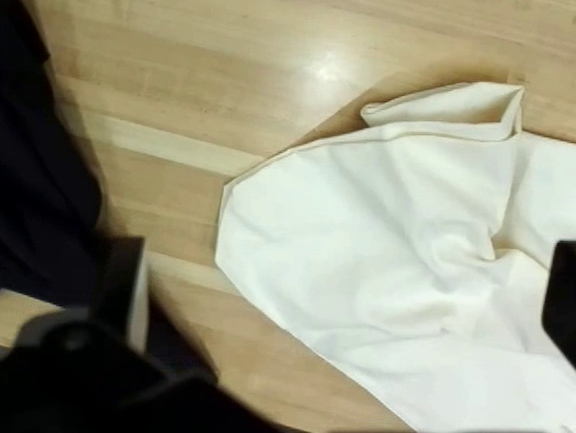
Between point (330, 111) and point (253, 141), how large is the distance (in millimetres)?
63

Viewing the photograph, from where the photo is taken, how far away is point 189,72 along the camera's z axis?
50.3cm

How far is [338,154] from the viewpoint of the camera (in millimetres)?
511

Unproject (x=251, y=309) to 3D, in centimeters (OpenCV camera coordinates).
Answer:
(-3.4, 8.3, 65.9)

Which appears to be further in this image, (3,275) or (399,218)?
(3,275)

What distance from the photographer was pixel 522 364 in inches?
25.45

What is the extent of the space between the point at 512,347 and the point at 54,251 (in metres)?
0.365

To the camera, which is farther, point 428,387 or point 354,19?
point 428,387

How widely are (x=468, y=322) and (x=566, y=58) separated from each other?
223mm

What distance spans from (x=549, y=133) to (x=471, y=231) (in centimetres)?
8.2

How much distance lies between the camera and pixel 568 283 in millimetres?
159

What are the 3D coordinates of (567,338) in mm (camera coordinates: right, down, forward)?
(57, 25, 159)

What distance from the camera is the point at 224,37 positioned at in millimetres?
484

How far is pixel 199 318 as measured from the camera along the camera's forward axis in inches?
26.59

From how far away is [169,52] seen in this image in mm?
496

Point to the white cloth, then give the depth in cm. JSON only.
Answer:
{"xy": [375, 258], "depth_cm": 57.7}

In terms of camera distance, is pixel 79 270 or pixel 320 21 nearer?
pixel 320 21

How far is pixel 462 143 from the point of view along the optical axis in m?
0.471
